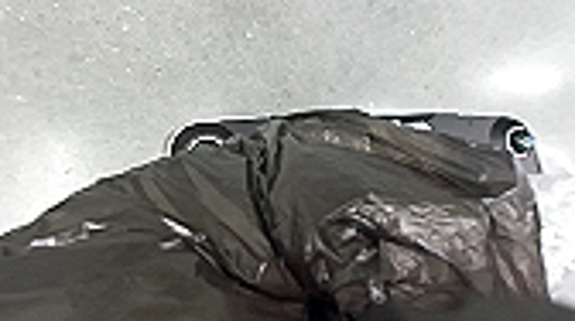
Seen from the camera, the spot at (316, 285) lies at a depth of 11.8 centimeters.
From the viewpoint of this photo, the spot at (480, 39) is 94.8 centimeters away.
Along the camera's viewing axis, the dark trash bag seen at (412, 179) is 13.2 centimeters out.
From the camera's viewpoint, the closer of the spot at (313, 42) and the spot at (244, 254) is the spot at (244, 254).
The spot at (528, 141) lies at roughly 54.1 centimeters from the camera.
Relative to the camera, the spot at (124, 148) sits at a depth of 67.0 centimeters.
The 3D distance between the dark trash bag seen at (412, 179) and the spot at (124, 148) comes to 67.3 centimeters.
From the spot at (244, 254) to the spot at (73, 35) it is 75.5 centimeters.
